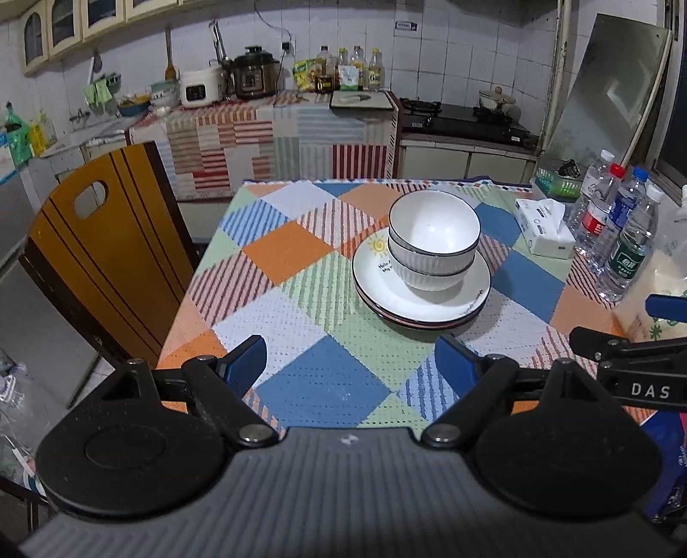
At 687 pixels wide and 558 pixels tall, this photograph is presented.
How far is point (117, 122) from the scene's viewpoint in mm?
1454

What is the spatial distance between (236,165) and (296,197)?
36.88 inches

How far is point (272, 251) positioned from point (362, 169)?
1.079m

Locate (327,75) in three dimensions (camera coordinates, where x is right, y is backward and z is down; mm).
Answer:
(-103, -1511, -1032)

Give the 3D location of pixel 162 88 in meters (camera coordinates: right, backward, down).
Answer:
(-1.072, -1.423, -1.040)

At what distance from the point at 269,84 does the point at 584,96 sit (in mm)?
1611

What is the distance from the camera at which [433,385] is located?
1.256 ft

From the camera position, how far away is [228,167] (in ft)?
4.872

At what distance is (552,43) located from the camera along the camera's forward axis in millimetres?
1142

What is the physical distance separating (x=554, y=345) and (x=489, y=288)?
0.149 meters

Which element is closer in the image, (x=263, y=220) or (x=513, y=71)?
(x=263, y=220)

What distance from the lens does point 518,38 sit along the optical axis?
137.7cm

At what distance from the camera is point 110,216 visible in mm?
519

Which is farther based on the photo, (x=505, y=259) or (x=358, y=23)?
(x=358, y=23)

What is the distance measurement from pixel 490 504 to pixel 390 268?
0.473m

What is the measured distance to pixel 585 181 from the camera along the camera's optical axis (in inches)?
21.78

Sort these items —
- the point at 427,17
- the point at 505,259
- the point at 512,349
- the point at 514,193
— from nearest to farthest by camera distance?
the point at 512,349
the point at 505,259
the point at 514,193
the point at 427,17

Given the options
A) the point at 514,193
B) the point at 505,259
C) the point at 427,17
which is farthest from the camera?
the point at 427,17

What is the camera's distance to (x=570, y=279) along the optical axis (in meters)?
0.519

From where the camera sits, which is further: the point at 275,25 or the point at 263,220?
the point at 275,25

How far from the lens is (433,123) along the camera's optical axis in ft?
4.788

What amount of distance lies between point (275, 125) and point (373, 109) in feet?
1.503

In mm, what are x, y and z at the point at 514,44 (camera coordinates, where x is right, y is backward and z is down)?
(1024, -1407, -1364)
